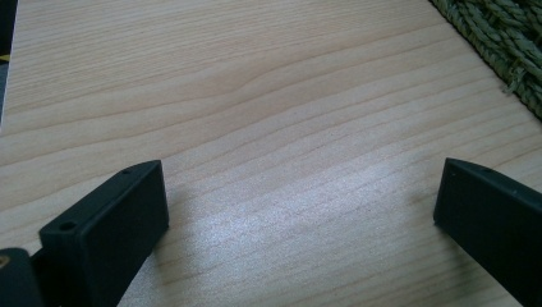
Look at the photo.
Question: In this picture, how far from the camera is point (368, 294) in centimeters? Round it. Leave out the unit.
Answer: 9

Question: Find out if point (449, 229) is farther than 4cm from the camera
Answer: Yes.

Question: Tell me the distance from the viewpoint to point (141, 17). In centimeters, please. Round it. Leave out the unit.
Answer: 15

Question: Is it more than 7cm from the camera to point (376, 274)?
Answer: Yes.

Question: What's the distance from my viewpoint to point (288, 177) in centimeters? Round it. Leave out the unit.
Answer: 11

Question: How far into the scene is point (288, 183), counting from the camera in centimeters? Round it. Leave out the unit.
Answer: 11

